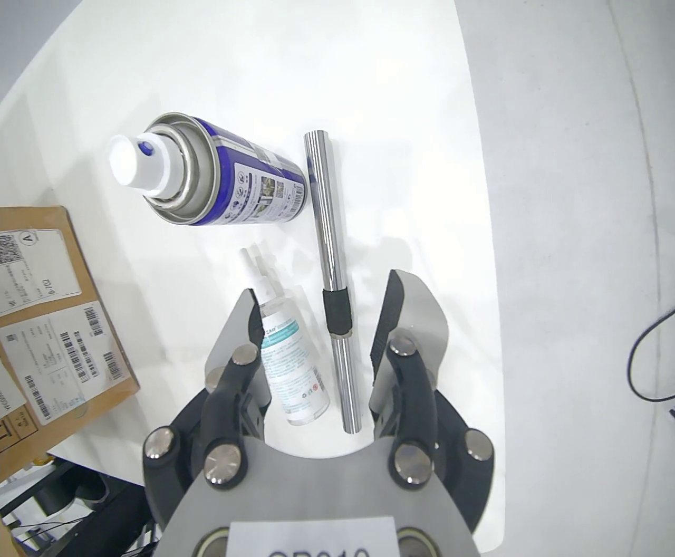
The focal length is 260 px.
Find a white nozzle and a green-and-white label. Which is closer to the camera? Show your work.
White nozzle: at (145, 165), depth ~ 8.3 cm
Green-and-white label: at (292, 363), depth ~ 18.6 cm
Compare the depths: 8.3 < 18.6
Answer: white nozzle
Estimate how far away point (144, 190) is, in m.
0.093
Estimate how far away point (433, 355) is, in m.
0.083
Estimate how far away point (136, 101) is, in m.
0.210
